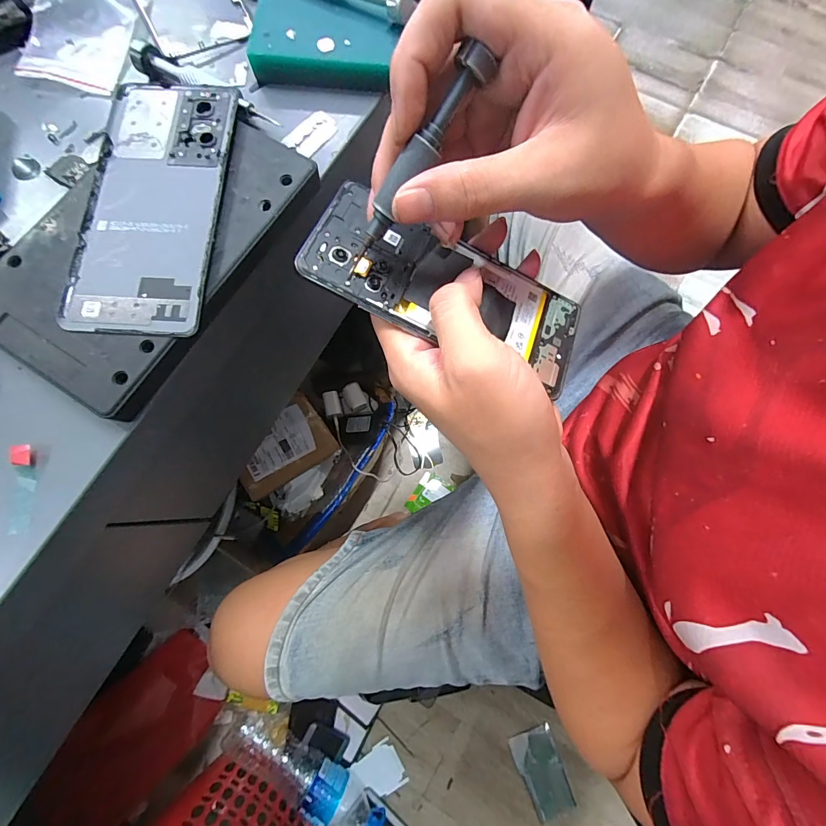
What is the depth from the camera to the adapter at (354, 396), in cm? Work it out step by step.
Edge pixels: (345, 385), (364, 411)
True span across the view ≈ 5.8 cm
Apparent span = √((364 − 345)² + (411 − 385)²) = 32 px
Focal length ≈ 390 px
Distance from the camera = focal length × true span ÷ apparent span = 390 × 5.8 ÷ 32 = 70.7 cm
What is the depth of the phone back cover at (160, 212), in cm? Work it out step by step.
Edge pixels: (174, 86), (128, 334)
True span across the view ≈ 13.9 cm
Apparent span = √((174 − 128)² + (334 − 86)²) = 252 px
Distance from the camera = focal length × true span ÷ apparent span = 390 × 13.9 ÷ 252 = 21.5 cm
